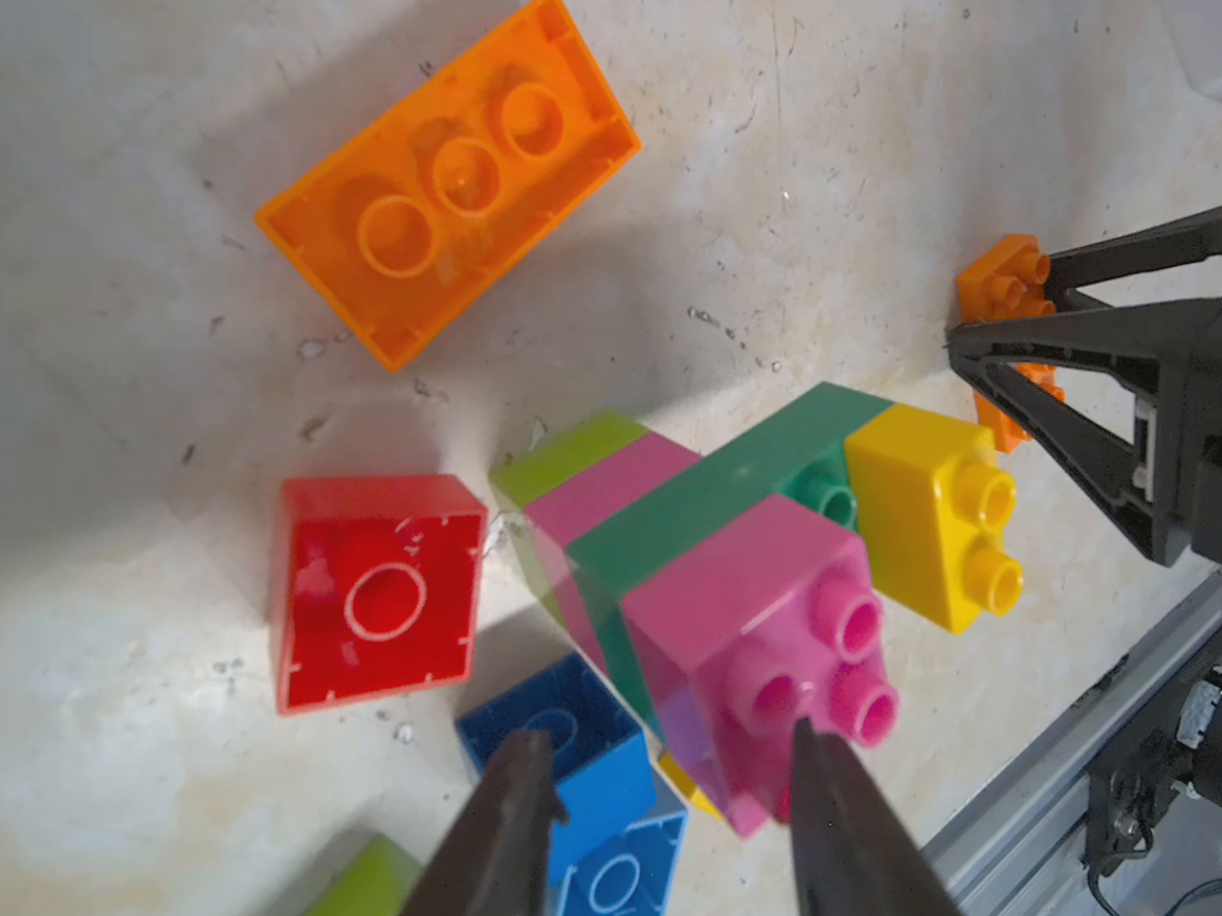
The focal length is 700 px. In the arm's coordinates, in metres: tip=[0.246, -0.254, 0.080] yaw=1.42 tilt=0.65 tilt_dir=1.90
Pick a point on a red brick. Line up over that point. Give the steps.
Red brick: at (380, 595)
Spot straight below the gripper: (476, 558)
Gap right in the picture ≈ -0.023 m
Gap up in the picture ≈ 0.008 m, ignoring height (the point only appears below the landing spot because of the viewpoint)
Picture right, in the arm's axes = (cos(yaw), sin(yaw)) = (cos(1.42), sin(1.42)) = (0.150, 0.989)
Picture up, in the arm's axes = (-sin(yaw), cos(yaw)) = (-0.989, 0.150)
Move = gap right × picture right + gap up × picture up = -0.023 × (0.150, 0.989) + 0.008 × (-0.989, 0.150) = (-0.011, -0.022) m
Goal = tip + move = (0.246, -0.254) + (-0.011, -0.022) = (0.235, -0.276) m
Distance to move = √((-0.011)² + (-0.022)²) = 0.025 m
Lined up already (within 0.02 m)? 0.025 ≥ 0.02, so no
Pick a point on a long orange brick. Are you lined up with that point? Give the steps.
Long orange brick: at (451, 181)
Spot straight below the gripper: (476, 558)
Gap right in the picture ≈ -0.005 m
Gap up in the picture ≈ 0.072 m
Picture right, in the arm's axes = (cos(yaw), sin(yaw)) = (cos(1.42), sin(1.42)) = (0.150, 0.989)
Picture up, in the arm's axes = (-sin(yaw), cos(yaw)) = (-0.989, 0.150)
Move = gap right × picture right + gap up × picture up = -0.005 × (0.150, 0.989) + 0.072 × (-0.989, 0.150) = (-0.072, 0.006) m
Goal = tip + move = (0.246, -0.254) + (-0.072, 0.006) = (0.174, -0.248) m
Distance to move = √((-0.072)² + 0.006²) = 0.072 m
Lined up (within 0.02 m)? 0.072 ≥ 0.02, so no
